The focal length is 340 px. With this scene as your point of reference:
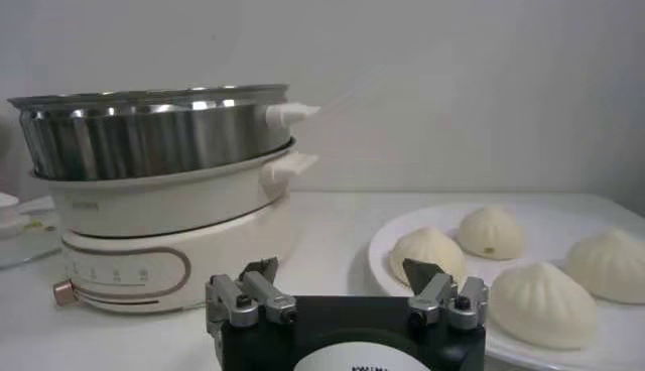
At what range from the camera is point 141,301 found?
0.326 metres

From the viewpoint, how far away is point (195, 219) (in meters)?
0.314

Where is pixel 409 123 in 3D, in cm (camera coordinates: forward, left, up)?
(64.0, -16.0, 12.6)

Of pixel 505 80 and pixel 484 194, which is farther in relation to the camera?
pixel 484 194

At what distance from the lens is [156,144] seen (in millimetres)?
282

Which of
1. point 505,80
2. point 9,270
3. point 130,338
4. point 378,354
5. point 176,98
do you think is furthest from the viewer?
point 505,80

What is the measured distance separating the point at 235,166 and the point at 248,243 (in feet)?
0.282

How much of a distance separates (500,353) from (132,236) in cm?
31.8

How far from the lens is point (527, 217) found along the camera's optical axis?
0.534m

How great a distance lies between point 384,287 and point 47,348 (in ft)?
1.085

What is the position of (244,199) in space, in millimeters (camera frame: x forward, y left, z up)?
(340, 83, -10)

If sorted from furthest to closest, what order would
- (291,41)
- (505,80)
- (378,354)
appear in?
(291,41)
(505,80)
(378,354)

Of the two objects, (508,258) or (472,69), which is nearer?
(508,258)

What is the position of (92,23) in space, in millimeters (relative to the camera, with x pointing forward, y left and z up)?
(709, 502, 355)

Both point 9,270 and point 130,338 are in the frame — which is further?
point 9,270

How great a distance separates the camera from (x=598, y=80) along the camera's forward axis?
560mm

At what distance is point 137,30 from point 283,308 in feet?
2.520

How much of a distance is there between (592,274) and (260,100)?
0.366 meters

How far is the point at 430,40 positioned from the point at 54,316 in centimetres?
67.3

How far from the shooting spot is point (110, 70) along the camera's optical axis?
2.399ft

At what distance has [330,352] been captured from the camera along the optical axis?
12.6 cm

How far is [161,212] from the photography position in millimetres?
302

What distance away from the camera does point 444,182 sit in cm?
65.7
